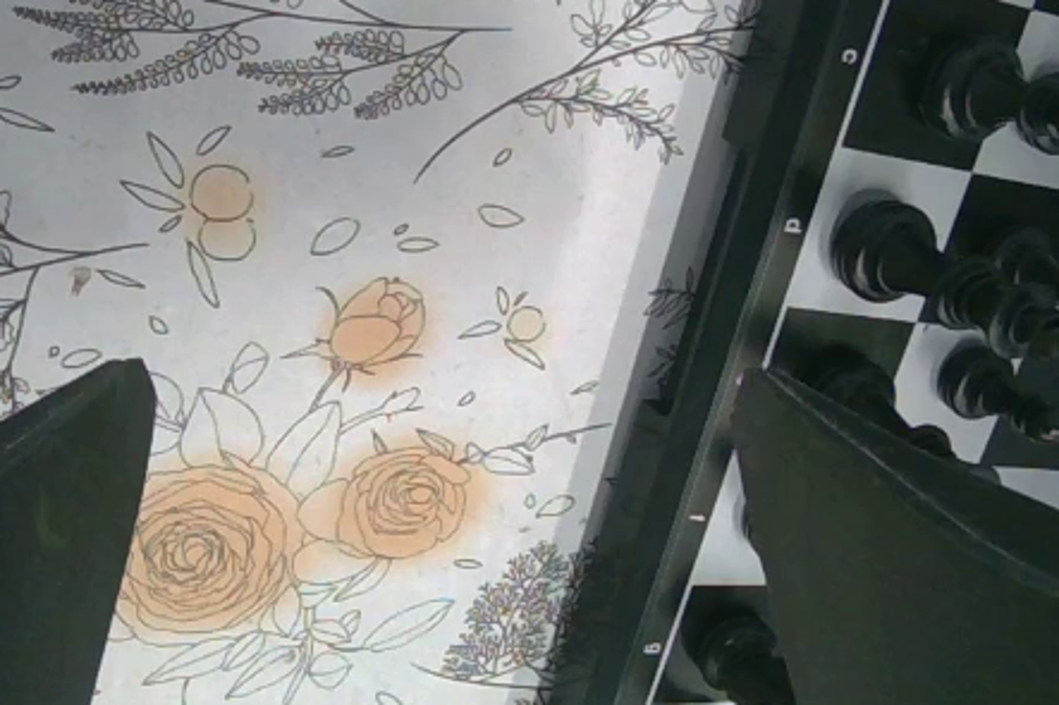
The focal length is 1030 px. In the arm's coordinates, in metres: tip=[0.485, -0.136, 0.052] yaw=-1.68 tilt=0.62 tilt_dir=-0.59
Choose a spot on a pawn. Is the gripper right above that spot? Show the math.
Pawn: pixel (981, 388)
Where the gripper would land: (375, 283)
Error right in the picture ≈ 0.120 m
Error up in the picture ≈ -0.028 m
Picture right, in the arm's axes = (cos(yaw), sin(yaw)) = (cos(-1.68), sin(-1.68)) = (-0.109, -0.994)
Picture up, in the arm's axes = (-sin(yaw), cos(yaw)) = (0.994, -0.109)
Move = error right × picture right + error up × picture up = 0.120 × (-0.109, -0.994) + (-0.028) × (0.994, -0.109) = (-0.041, -0.116) m
New position = tip + move = (0.485, -0.136) + (-0.041, -0.116) = (0.444, -0.252) m
Length of the move = √((-0.041)² + (-0.116)²) = 0.123 m
Lined up (within 0.02 m)? 0.123 ≥ 0.02, so no
